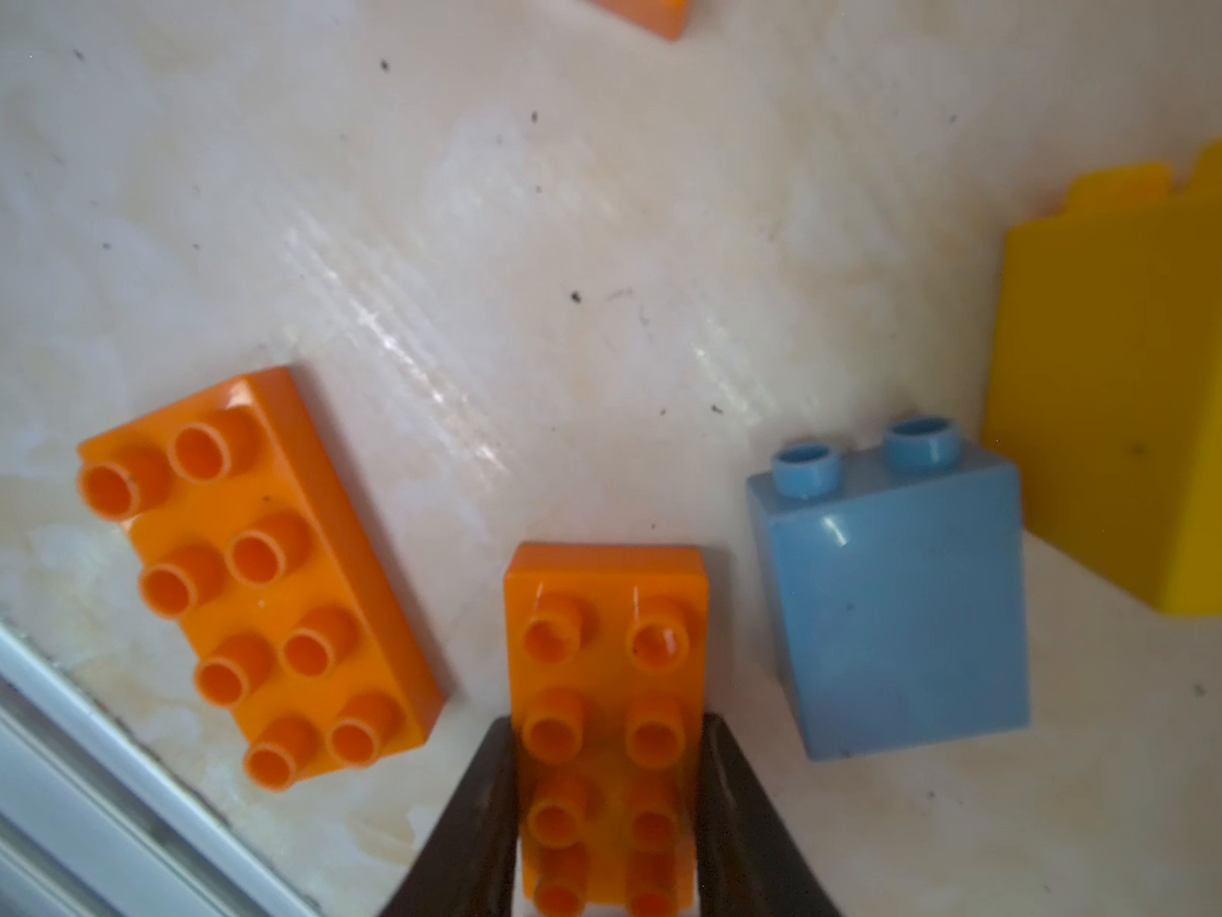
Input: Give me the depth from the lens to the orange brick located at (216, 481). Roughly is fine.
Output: roughly 75 mm
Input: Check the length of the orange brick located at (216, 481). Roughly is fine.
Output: roughly 59 mm
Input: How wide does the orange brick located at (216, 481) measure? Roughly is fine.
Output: roughly 32 mm
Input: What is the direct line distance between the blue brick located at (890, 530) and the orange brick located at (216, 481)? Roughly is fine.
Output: roughly 94 mm
